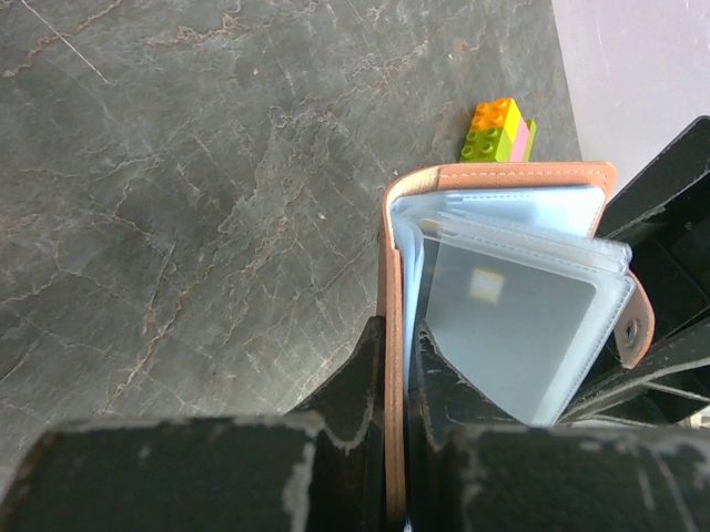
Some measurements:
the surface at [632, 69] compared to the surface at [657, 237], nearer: the surface at [657, 237]
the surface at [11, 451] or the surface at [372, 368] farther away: the surface at [11, 451]
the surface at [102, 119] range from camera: 17.7 cm
